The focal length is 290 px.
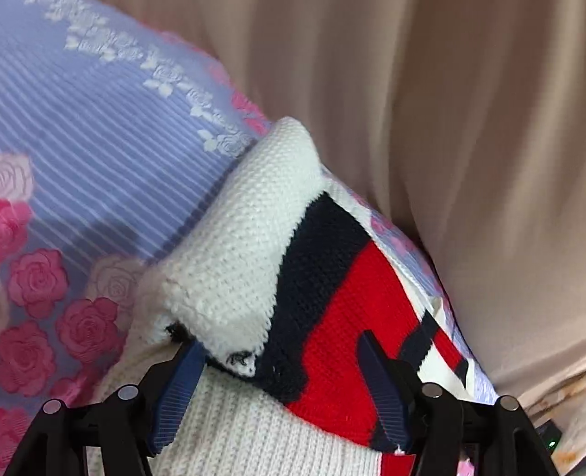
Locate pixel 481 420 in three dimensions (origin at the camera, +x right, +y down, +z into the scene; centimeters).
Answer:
(5.9, 5.3, 5.9)

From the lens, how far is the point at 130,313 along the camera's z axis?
4.59 inches

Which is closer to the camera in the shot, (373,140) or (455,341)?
(373,140)

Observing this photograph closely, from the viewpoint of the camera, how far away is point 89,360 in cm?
9.2

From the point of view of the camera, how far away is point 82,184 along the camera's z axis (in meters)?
0.120

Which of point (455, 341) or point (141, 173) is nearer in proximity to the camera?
point (141, 173)

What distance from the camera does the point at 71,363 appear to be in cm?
8.5

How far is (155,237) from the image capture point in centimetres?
14.2

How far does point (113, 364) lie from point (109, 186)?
0.093 metres

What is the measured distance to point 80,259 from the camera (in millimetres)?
108

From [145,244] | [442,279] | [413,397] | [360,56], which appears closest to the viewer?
[413,397]

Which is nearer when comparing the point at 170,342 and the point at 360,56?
the point at 170,342

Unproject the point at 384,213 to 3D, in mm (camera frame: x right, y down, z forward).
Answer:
(134, -38, 403)

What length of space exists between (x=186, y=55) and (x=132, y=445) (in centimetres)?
31.9

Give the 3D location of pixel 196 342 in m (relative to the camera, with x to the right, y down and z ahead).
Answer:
(-0.037, 0.040, 0.101)

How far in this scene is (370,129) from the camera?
31.2cm

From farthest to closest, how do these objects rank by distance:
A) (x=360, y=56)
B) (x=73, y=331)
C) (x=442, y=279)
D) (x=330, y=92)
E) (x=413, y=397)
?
1. (x=442, y=279)
2. (x=330, y=92)
3. (x=360, y=56)
4. (x=73, y=331)
5. (x=413, y=397)

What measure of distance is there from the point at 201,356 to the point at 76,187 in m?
0.109

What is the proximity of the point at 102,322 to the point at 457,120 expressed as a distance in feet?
1.120

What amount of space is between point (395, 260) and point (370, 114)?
0.588 feet

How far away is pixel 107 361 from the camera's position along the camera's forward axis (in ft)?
0.322

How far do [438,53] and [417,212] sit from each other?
221 millimetres

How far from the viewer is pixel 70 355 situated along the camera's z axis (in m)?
0.087
